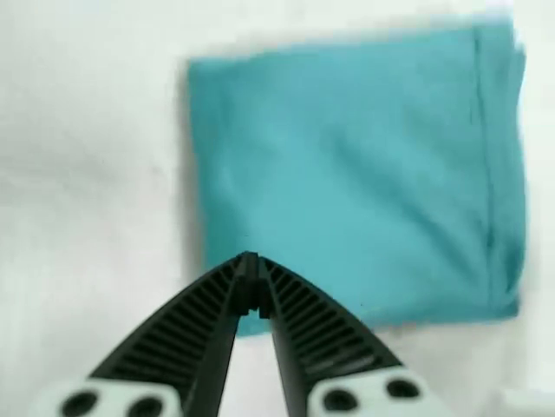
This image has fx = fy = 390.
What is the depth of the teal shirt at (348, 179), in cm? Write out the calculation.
Actual size ≈ 18.7 cm
Edge pixels: (197, 189), (523, 169)
Size in pixels = √((523 - 197)² + (189 - 169)²) = 327 px
Distance from the camera = focal length × actual size / size in pixels = 390 × 18.7 / 327 = 22.3 cm
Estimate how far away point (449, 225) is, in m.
0.217
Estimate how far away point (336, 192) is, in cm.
21.4
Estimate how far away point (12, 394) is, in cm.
19.6
